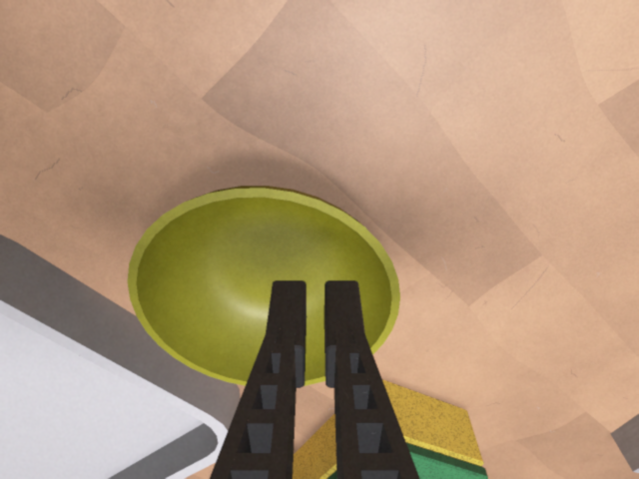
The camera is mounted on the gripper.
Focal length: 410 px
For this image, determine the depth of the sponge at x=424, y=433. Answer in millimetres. 199
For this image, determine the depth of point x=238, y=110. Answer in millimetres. 134
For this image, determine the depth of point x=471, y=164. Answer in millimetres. 144
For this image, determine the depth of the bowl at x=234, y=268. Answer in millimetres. 168
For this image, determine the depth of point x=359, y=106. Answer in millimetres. 133
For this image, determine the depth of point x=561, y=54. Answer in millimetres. 124
